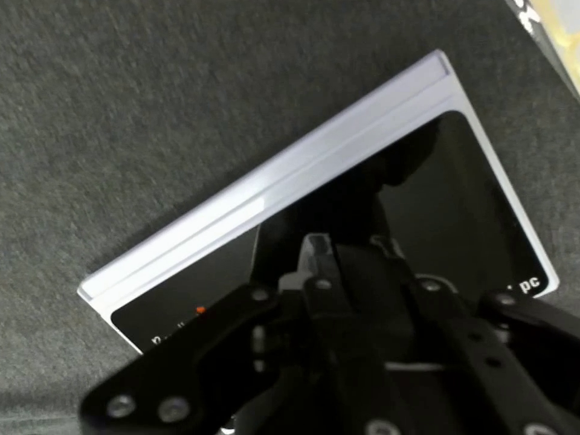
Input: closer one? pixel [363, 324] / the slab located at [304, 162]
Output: pixel [363, 324]
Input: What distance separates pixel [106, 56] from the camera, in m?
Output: 0.184 metres
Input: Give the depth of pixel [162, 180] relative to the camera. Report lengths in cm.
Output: 21.0 centimetres
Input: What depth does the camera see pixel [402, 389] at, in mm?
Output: 90 millimetres
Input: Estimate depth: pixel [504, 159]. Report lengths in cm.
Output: 20.3 centimetres
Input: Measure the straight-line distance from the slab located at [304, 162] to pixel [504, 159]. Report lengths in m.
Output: 0.091 metres
